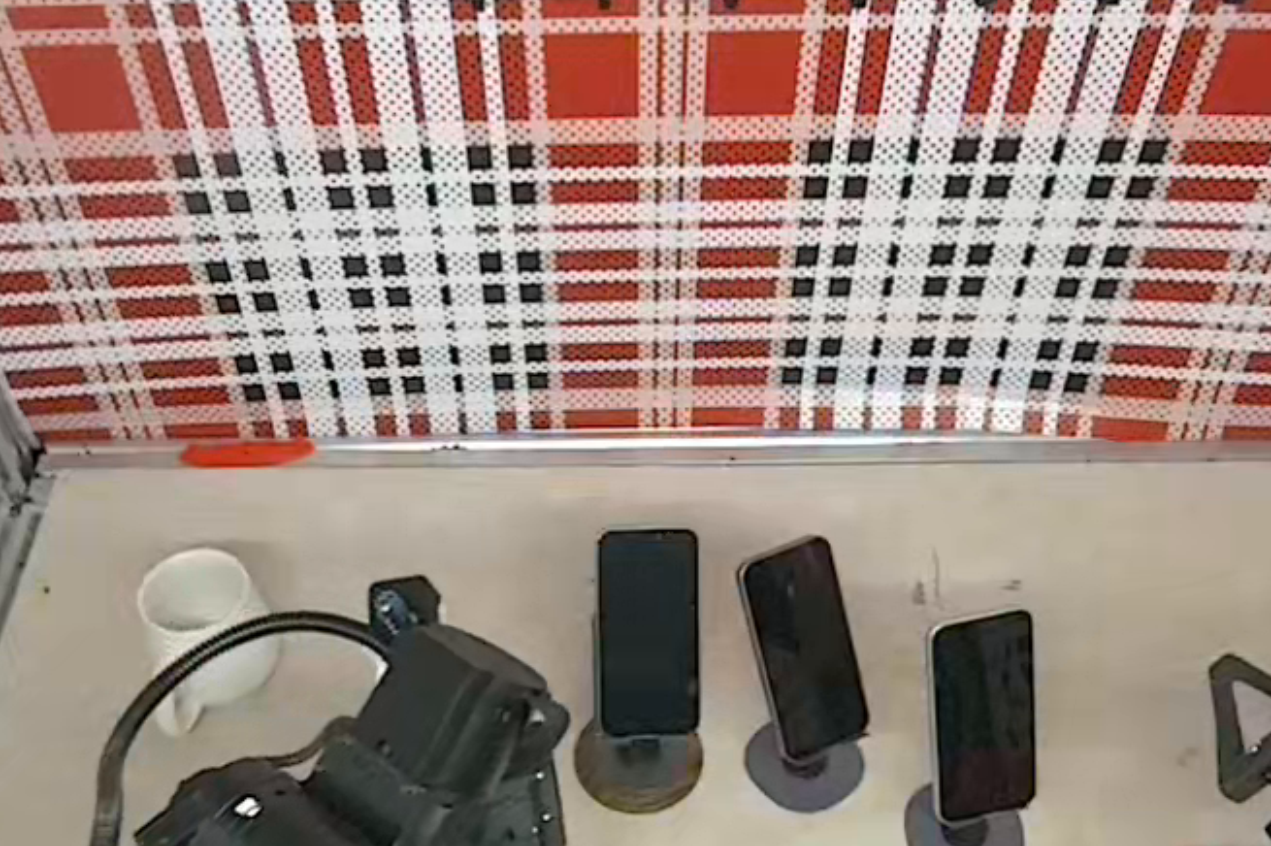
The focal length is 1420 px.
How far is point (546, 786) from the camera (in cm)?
70.5
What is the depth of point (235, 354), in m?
1.208
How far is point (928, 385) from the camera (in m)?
1.258
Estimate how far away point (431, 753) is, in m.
0.565
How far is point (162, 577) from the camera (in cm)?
103.7
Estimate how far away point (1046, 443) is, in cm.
129.4
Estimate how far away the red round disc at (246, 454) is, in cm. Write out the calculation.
Opposite edges: (175, 454), (317, 454)
Actual size ≈ 12.5 cm
Apparent size = 317 - 175 = 142 px
Depth = focal length · actual size / apparent size = 1420 · 12.5 / 142 = 125.0 cm
